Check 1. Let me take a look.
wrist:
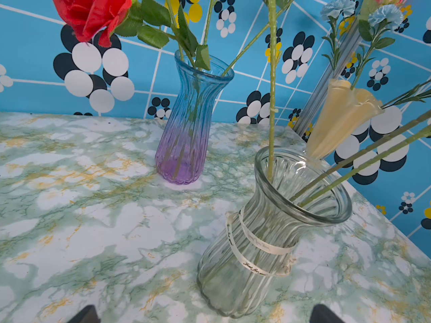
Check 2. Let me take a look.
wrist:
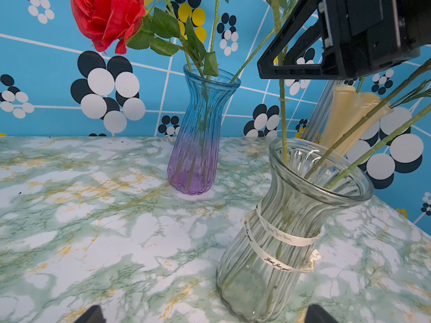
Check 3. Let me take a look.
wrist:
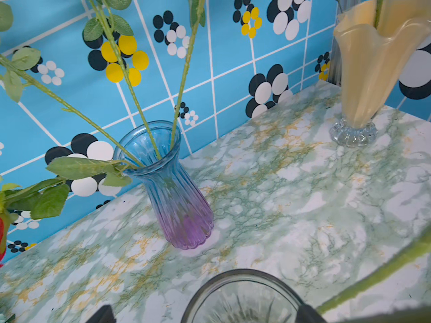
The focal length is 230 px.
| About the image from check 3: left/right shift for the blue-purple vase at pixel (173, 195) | Left: 42 mm |
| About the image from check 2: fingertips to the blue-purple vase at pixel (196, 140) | 360 mm |
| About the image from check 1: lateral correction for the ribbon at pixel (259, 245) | Right |
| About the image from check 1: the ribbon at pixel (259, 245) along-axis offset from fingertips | 128 mm |
